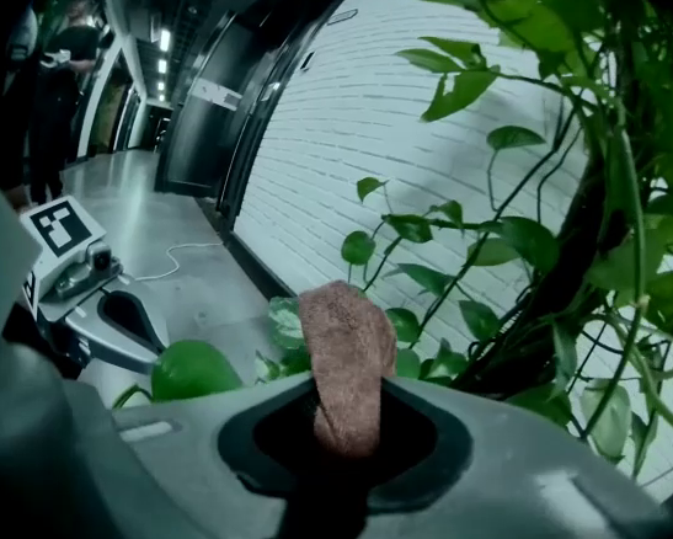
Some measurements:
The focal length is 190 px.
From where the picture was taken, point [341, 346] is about 87 millimeters away.
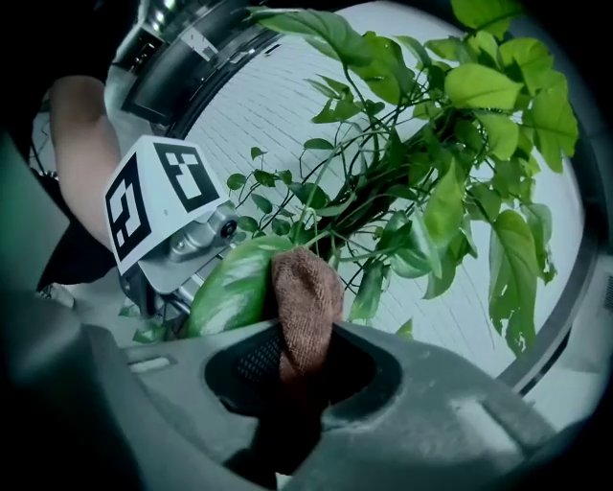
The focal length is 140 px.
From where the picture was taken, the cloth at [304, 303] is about 87 millimeters away.
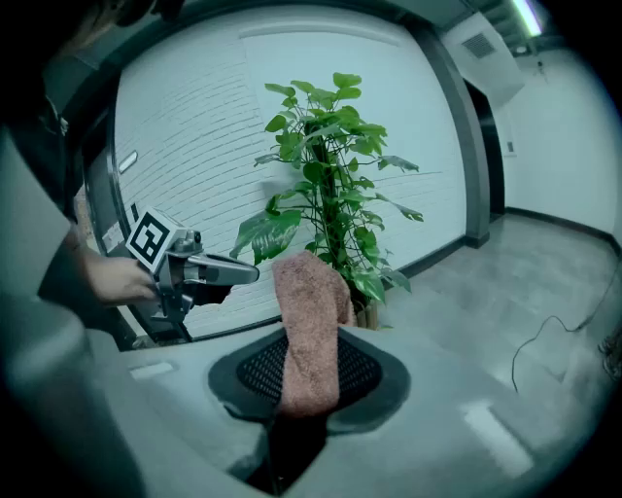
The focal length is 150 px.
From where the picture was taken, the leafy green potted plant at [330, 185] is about 664 millimeters away.
